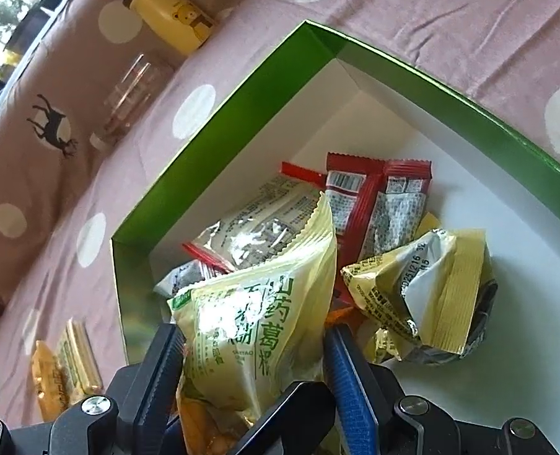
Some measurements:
Q: Pixel (212, 45) further away than pixel (497, 130)? True or false?
A: true
Q: Between pixel (396, 30) and pixel (159, 59), which is at greater depth?
A: pixel (159, 59)
Q: Is pixel (296, 264) out past 0.05 m from the camera? True or false?
A: true
Q: what is distance between pixel (159, 59) and pixel (497, 130)
A: 0.497 m
Q: what depth is pixel (254, 188) at
A: 0.274 m
Q: How far is pixel (212, 45) to pixel (296, 264)?
A: 0.411 m
